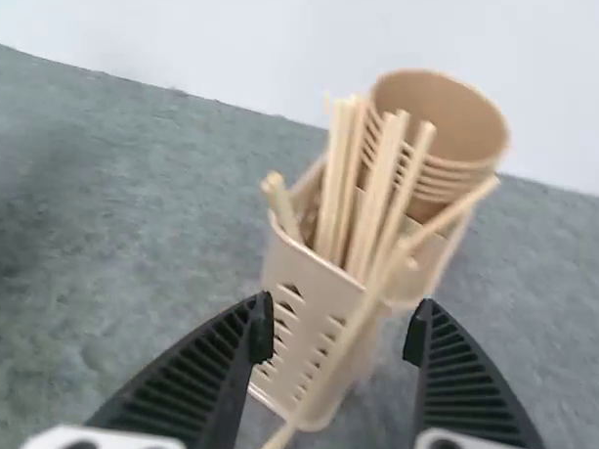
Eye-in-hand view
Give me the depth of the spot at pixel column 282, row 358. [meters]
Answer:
approx. 0.250 m
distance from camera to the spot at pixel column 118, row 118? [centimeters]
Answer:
approx. 44.5 cm
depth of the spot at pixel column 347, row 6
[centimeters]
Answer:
approx. 41.1 cm
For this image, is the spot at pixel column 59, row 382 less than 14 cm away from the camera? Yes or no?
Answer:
no
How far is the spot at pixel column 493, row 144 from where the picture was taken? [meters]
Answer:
approx. 0.231 m
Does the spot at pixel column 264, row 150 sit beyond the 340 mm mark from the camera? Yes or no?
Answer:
yes
